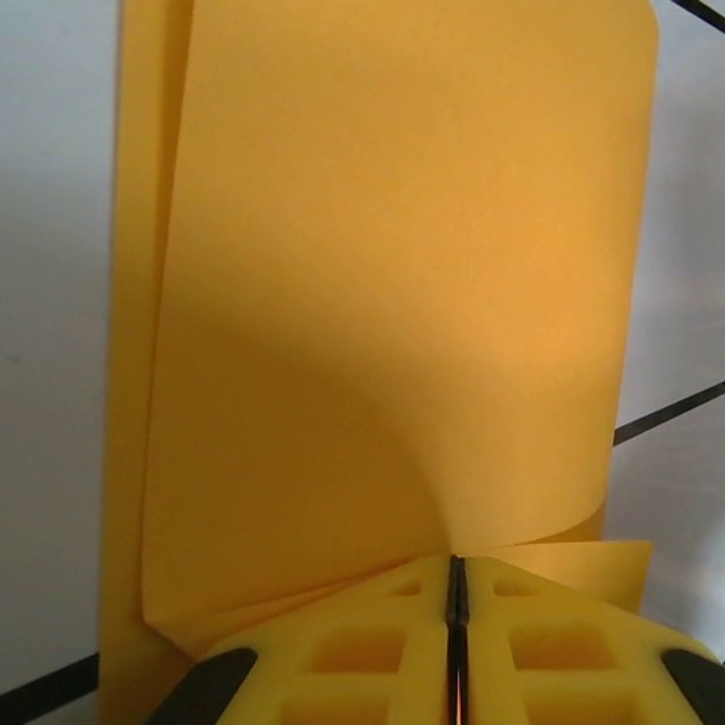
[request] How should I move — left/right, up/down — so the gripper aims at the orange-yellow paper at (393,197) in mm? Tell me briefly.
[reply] I'd say 9 millimeters to the left and 56 millimeters up.
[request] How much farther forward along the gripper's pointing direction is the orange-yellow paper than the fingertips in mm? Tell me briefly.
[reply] The orange-yellow paper is 17 millimeters ahead.
